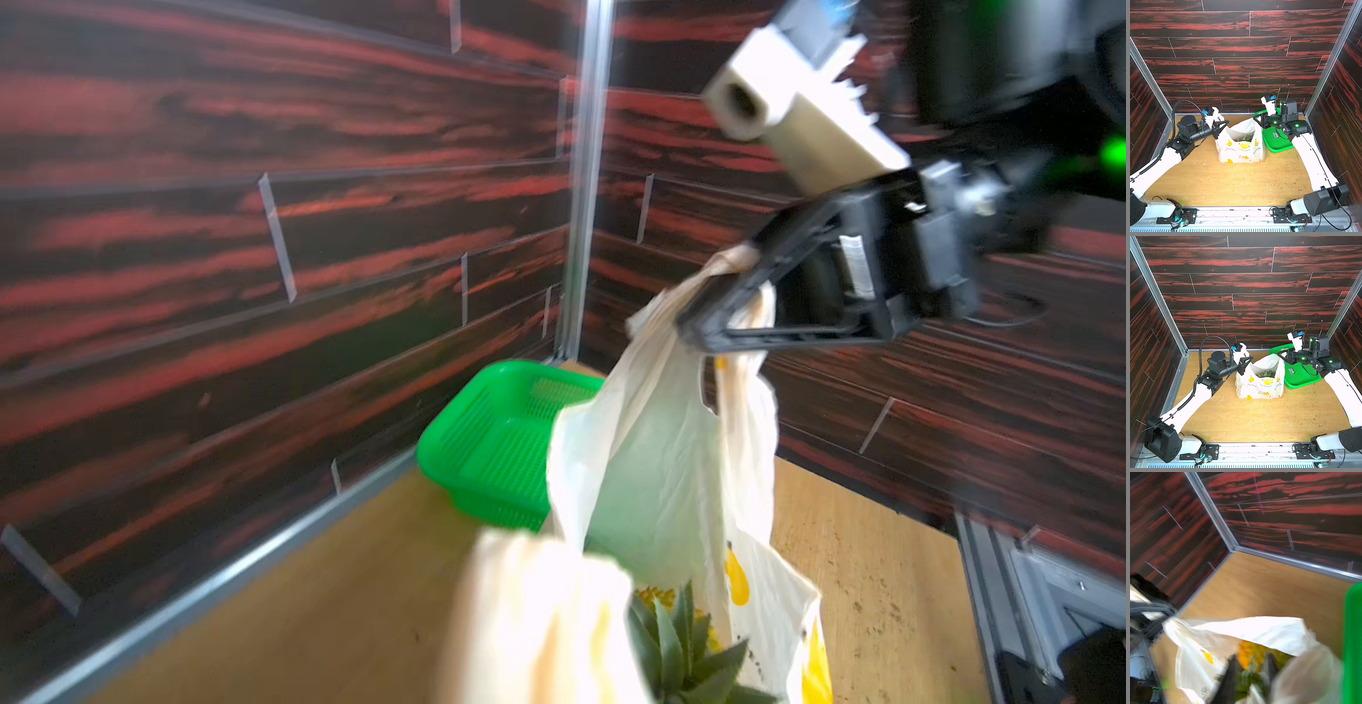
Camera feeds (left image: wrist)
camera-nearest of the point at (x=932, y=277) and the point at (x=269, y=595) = point at (x=932, y=277)
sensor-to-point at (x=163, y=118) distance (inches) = 11.1
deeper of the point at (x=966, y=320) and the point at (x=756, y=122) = point at (x=966, y=320)
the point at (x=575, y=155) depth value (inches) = 28.0
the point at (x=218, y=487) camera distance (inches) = 15.7
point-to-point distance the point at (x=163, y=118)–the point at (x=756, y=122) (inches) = 15.6
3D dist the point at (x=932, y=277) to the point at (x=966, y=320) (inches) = 20.1
